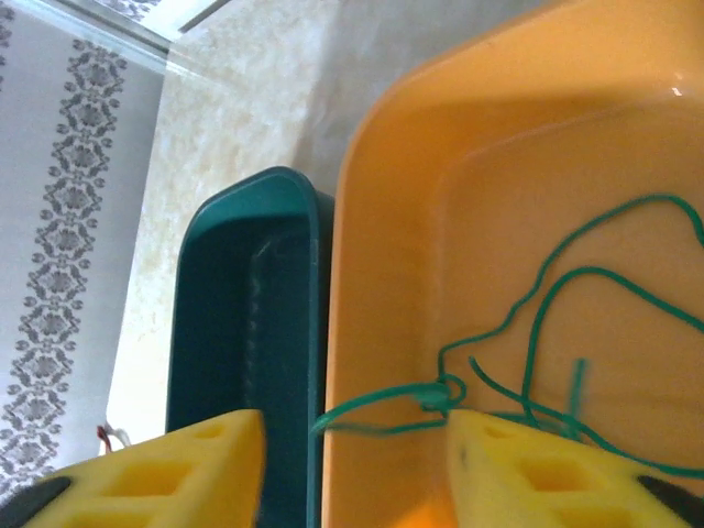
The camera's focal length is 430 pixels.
the point at (672, 95) to the orange tub near (380, 198) straight line: 12.5 cm.
distance camera to the point at (333, 53): 33.6 cm.
the teal tub near (242, 297) distance from viewpoint: 35.1 cm.
the point at (669, 128) or the orange tub near (380, 198) farther away: The orange tub near (380, 198).
the point at (672, 95) z-depth: 16.5 cm.
depth to the point at (627, 51): 15.3 cm.
the point at (79, 255) distance to camera: 61.2 cm.
depth of the point at (521, 183): 20.8 cm.
